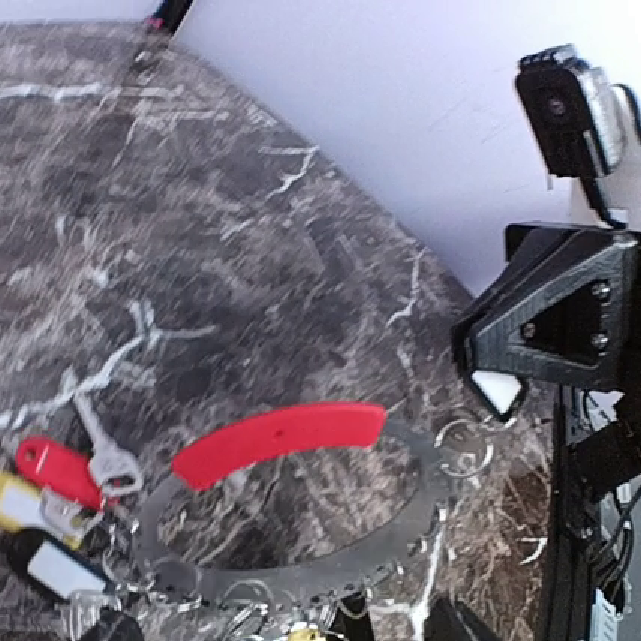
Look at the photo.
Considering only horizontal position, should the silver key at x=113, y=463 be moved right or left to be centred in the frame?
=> right
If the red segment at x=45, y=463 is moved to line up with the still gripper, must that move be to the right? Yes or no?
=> yes
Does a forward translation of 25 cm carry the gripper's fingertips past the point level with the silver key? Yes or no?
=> yes
